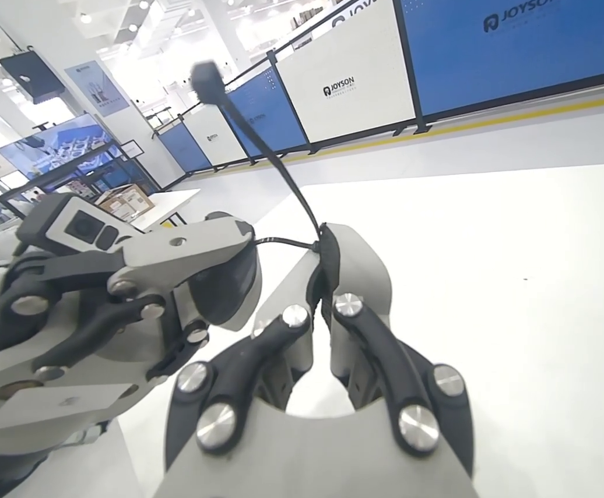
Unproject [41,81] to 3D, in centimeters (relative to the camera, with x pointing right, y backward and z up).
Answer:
(-356.9, -392.7, 231.9)

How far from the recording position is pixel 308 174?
8.590 feet

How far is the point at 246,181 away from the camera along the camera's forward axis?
10.856 feet

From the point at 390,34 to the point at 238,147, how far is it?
2.485 meters

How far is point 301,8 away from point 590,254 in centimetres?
592.2

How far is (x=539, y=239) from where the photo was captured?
0.886 feet

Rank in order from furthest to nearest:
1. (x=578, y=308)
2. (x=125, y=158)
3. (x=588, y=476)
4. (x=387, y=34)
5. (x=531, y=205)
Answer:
(x=125, y=158) > (x=387, y=34) > (x=531, y=205) > (x=578, y=308) > (x=588, y=476)

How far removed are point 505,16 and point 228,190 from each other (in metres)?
2.937

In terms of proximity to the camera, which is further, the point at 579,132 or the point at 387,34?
the point at 387,34

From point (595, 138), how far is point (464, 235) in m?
1.716

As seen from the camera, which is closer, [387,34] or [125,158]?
[387,34]

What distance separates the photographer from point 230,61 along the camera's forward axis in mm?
4916

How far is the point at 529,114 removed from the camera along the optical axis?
5.443 feet

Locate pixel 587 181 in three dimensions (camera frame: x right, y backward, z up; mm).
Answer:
(355, -292, 84)

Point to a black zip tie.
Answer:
[286,176]

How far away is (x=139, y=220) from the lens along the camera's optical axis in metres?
1.548

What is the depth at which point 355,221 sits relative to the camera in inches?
18.70

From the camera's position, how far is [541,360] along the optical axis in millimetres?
194
